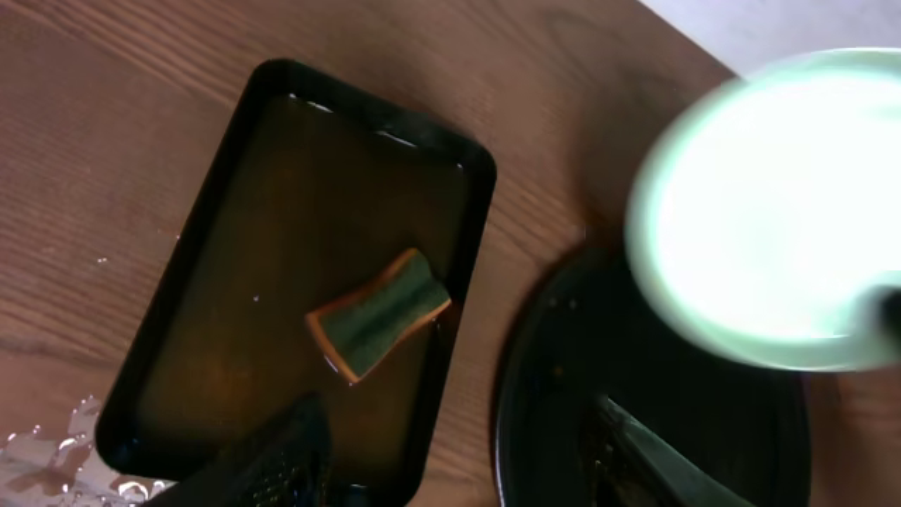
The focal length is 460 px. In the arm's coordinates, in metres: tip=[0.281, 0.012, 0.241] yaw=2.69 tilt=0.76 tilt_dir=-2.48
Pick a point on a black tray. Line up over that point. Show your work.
Black tray: at (593, 345)
Spot straight below the gripper: (313, 371)
Gap right in the picture ≈ 0.239 m
Gap up in the picture ≈ 0.021 m
Picture right, in the arm's axes = (cos(yaw), sin(yaw)) = (cos(2.69), sin(2.69)) = (-0.900, 0.436)
Picture up, in the arm's axes = (-sin(yaw), cos(yaw)) = (-0.436, -0.900)
Move = gap right * picture right + gap up * picture up = 0.239 * (-0.900, 0.436) + 0.021 * (-0.436, -0.900) = (-0.224, 0.085) m
Target = tip + move = (0.281, 0.012) + (-0.224, 0.085) = (0.057, 0.097) m
Length of the move = sqrt((-0.224)^2 + 0.085^2) = 0.240 m
Lined up before moving (within 0.02 m)? 0.240 >= 0.02, so no
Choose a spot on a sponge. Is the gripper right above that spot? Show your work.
Sponge: at (361, 324)
Spot straight below the gripper: (313, 371)
Gap right in the picture ≈ 0.028 m
Gap up in the picture ≈ 0.032 m
Picture right, in the arm's axes = (cos(yaw), sin(yaw)) = (cos(2.69), sin(2.69)) = (-0.900, 0.436)
Picture up, in the arm's axes = (-sin(yaw), cos(yaw)) = (-0.436, -0.900)
Move = gap right * picture right + gap up * picture up = 0.028 * (-0.900, 0.436) + 0.032 * (-0.436, -0.900) = (-0.039, -0.017) m
Target = tip + move = (0.281, 0.012) + (-0.039, -0.017) = (0.242, -0.005) m
Length of the move = sqrt((-0.039)^2 + (-0.017)^2) = 0.043 m
Lined up (within 0.02 m)? 0.043 >= 0.02, so no
